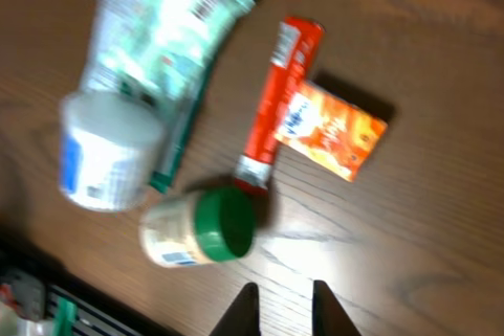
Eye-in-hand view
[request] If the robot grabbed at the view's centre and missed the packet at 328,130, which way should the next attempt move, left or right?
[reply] right
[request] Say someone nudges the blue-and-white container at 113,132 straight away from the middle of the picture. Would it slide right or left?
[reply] left
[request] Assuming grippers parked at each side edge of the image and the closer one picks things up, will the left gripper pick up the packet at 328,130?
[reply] no
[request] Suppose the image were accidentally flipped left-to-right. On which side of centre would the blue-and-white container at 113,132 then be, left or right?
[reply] right
